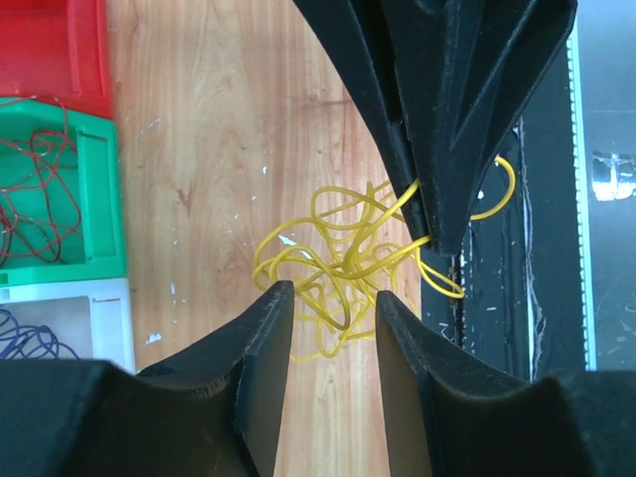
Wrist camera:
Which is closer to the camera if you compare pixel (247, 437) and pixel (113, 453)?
Pixel (113, 453)
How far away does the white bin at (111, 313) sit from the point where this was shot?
12.4in
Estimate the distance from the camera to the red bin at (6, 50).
14.2in
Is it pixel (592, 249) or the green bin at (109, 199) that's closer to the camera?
The green bin at (109, 199)
